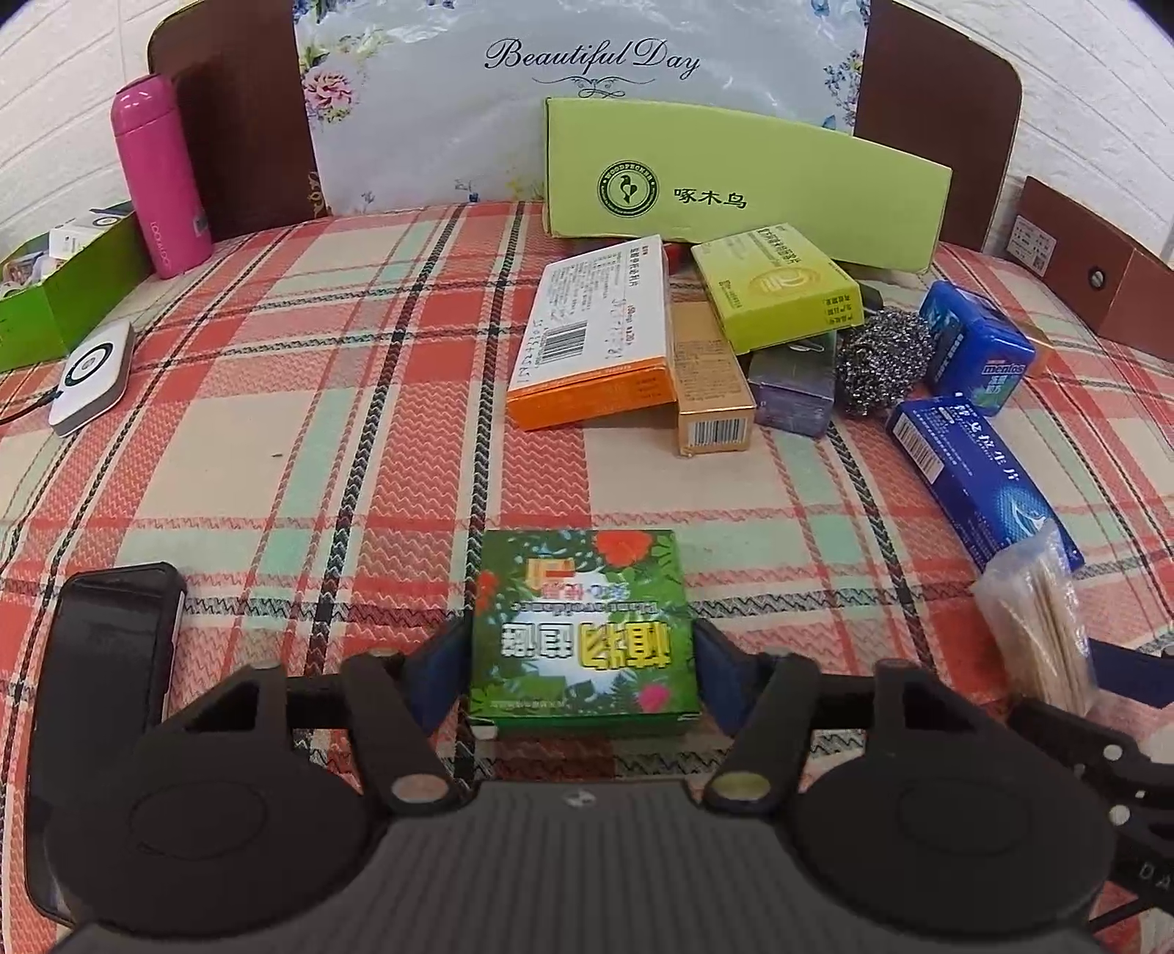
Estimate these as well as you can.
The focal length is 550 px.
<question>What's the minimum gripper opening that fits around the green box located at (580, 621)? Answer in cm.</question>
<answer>5.7</answer>
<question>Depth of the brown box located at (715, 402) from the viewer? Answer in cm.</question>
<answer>20.4</answer>
